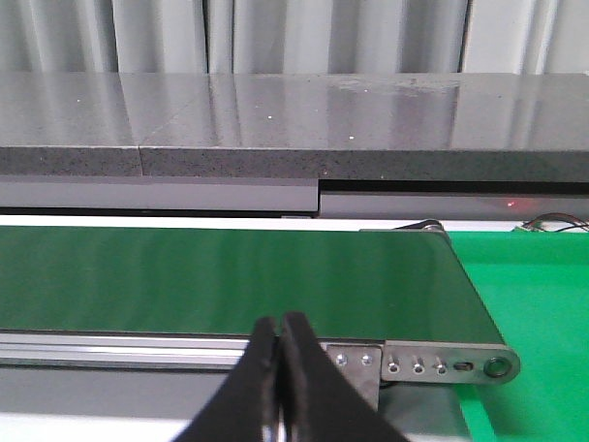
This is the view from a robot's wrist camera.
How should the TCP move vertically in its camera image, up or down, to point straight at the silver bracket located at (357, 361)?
Down.
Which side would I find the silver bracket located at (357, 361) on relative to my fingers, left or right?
Right.
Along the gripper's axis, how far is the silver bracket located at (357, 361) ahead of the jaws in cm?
15.1 centimeters.
